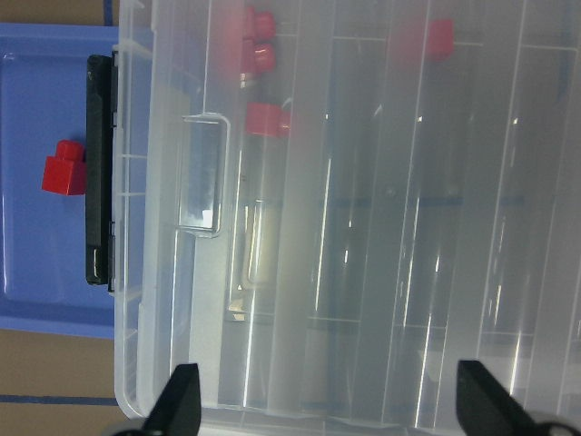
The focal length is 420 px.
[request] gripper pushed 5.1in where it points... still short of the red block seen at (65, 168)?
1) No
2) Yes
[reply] 2)
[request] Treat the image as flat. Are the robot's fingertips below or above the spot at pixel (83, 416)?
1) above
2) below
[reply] 1)
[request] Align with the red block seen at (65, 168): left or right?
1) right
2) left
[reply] 2)
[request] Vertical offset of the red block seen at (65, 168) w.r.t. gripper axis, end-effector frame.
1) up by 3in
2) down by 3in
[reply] 1)
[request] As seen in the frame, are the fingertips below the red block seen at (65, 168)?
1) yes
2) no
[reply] 1)
